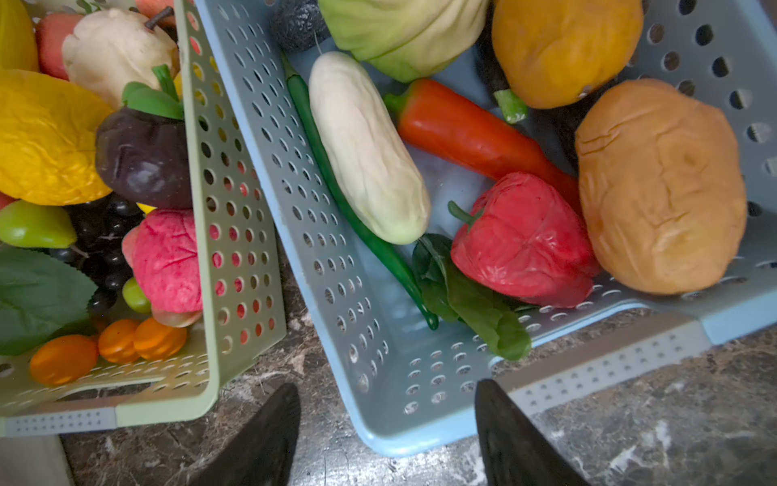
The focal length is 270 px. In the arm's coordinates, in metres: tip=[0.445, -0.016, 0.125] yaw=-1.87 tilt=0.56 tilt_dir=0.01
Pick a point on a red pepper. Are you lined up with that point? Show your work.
Red pepper: pixel (522, 247)
Spot straight below the gripper: (412, 323)
Offset right in the picture ≈ 0.061 m
Offset up in the picture ≈ 0.049 m
Picture right, in the arm's axes = (cos(yaw), sin(yaw)) = (cos(-1.87), sin(-1.87)) = (-0.295, -0.956)
Picture up, in the arm's axes = (-sin(yaw), cos(yaw)) = (0.956, -0.295)
Move = offset right · picture right + offset up · picture up = 0.061 · (-0.295, -0.956) + 0.049 · (0.956, -0.295) = (0.029, -0.073) m
Goal = tip + move = (0.445, -0.016) + (0.029, -0.073) = (0.474, -0.089) m
Length of the move = √(0.029² + (-0.073)²) = 0.079 m
Lined up (within 0.02 m)? 0.079 ≥ 0.02, so no
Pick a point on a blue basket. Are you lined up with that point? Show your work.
Blue basket: pixel (408, 371)
Spot straight below the gripper: (412, 323)
Offset right in the picture ≈ 0.001 m
Offset up in the picture ≈ -0.020 m
Picture right, in the arm's axes = (cos(yaw), sin(yaw)) = (cos(-1.87), sin(-1.87)) = (-0.295, -0.956)
Picture up, in the arm's axes = (-sin(yaw), cos(yaw)) = (0.956, -0.295)
Move = offset right · picture right + offset up · picture up = 0.001 · (-0.295, -0.956) + (-0.020) · (0.956, -0.295) = (-0.019, 0.005) m
Goal = tip + move = (0.445, -0.016) + (-0.019, 0.005) = (0.426, -0.011) m
Length of the move = √((-0.019)² + 0.005²) = 0.01965 m
Lined up (within 0.02 m)? 0.01965 < 0.02, so yes
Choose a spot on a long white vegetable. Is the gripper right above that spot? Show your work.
Long white vegetable: pixel (376, 173)
Spot straight below the gripper: (412, 323)
Offset right in the picture ≈ -0.015 m
Offset up in the picture ≈ 0.090 m
Picture right, in the arm's axes = (cos(yaw), sin(yaw)) = (cos(-1.87), sin(-1.87)) = (-0.295, -0.956)
Picture up, in the arm's axes = (-sin(yaw), cos(yaw)) = (0.956, -0.295)
Move = offset right · picture right + offset up · picture up = -0.015 · (-0.295, -0.956) + 0.090 · (0.956, -0.295) = (0.090, -0.012) m
Goal = tip + move = (0.445, -0.016) + (0.090, -0.012) = (0.535, -0.028) m
Length of the move = √(0.090² + (-0.012)²) = 0.091 m
Lined up (within 0.02 m)? 0.091 ≥ 0.02, so no
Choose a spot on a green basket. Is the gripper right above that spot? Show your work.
Green basket: pixel (222, 350)
Spot straight below the gripper: (412, 323)
Offset right in the picture ≈ -0.095 m
Offset up in the picture ≈ -0.001 m
Picture right, in the arm's axes = (cos(yaw), sin(yaw)) = (cos(-1.87), sin(-1.87)) = (-0.295, -0.956)
Picture up, in the arm's axes = (-sin(yaw), cos(yaw)) = (0.956, -0.295)
Move = offset right · picture right + offset up · picture up = -0.095 · (-0.295, -0.956) + (-0.001) · (0.956, -0.295) = (0.027, 0.091) m
Goal = tip + move = (0.445, -0.016) + (0.027, 0.091) = (0.472, 0.075) m
Length of the move = √(0.027² + 0.091²) = 0.095 m
Lined up (within 0.02 m)? 0.095 ≥ 0.02, so no
